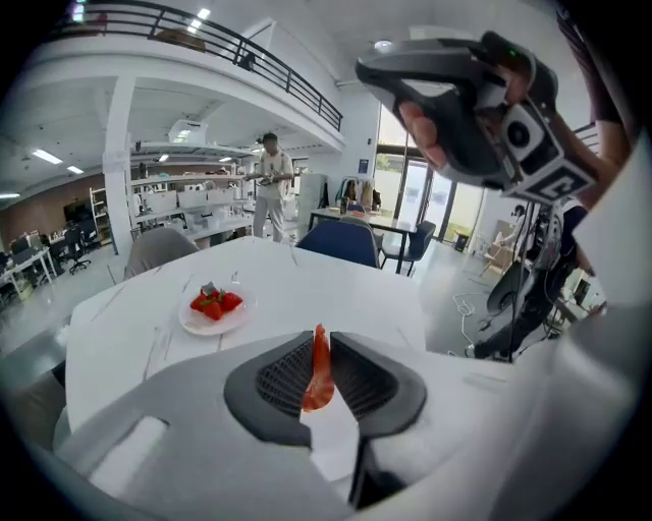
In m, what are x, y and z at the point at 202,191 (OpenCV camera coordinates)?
(-1.586, -0.876, 1.618)

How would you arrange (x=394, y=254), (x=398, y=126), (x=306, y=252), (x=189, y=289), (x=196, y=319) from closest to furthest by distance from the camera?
(x=196, y=319)
(x=189, y=289)
(x=306, y=252)
(x=394, y=254)
(x=398, y=126)

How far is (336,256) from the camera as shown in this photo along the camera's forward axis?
75.9 centimetres

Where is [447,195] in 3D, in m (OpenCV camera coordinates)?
(3.824, -1.927, 3.778)

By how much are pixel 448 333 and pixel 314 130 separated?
4412 mm

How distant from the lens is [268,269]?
41.9 centimetres

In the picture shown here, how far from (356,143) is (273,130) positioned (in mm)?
2571

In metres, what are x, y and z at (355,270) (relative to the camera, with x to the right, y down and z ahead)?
(0.096, 0.036, 0.460)

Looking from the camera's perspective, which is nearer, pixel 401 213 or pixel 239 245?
pixel 239 245

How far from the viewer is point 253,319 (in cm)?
25.5

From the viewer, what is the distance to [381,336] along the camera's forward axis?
0.24m

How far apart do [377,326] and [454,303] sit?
196.6cm

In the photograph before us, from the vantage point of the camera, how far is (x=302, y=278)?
0.40 metres

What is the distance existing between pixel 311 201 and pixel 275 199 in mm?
3292

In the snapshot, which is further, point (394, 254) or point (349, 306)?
point (394, 254)

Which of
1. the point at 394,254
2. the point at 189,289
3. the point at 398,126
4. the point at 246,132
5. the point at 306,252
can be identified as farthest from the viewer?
the point at 398,126

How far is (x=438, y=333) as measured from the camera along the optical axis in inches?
44.22

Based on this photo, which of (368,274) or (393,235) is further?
(393,235)

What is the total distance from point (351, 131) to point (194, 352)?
5.88m

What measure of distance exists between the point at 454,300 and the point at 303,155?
600.1 centimetres

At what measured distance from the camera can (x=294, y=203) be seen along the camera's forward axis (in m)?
5.69

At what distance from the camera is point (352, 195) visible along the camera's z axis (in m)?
4.47

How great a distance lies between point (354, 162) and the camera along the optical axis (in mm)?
4422
